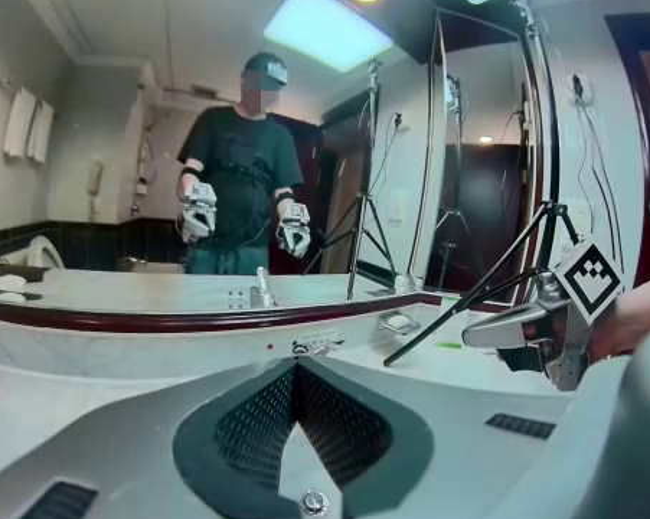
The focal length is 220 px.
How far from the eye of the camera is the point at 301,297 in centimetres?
77.5

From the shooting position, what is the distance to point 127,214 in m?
1.33

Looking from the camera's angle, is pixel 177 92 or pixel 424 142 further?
pixel 177 92

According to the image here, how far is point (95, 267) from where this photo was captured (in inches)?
43.08

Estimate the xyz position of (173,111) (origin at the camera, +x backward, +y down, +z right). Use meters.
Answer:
(-1.511, -1.427, -1.415)

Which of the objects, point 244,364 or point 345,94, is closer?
point 244,364

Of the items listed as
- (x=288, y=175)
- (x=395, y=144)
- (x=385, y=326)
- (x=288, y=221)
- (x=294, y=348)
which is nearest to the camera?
(x=294, y=348)

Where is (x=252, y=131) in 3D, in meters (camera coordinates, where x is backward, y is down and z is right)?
(-0.791, -0.538, -0.292)

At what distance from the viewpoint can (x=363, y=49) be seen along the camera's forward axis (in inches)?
26.20

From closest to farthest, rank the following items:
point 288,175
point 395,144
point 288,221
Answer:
point 288,221, point 288,175, point 395,144

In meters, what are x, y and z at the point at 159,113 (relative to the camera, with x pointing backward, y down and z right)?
(-1.428, -1.384, -1.522)

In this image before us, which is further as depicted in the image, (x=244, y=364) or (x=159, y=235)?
(x=159, y=235)

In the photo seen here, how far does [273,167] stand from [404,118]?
2.464 ft

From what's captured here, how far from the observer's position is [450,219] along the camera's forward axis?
870 millimetres

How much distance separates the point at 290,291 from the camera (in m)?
0.81

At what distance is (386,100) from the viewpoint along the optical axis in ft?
3.58

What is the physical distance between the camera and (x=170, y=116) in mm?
1509

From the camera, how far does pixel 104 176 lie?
992mm

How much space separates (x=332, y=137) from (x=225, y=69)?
109.6 cm

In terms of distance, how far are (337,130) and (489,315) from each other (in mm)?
1792

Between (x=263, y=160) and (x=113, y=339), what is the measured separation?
824mm

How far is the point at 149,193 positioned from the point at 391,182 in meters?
2.07

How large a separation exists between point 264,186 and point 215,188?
21.0 cm
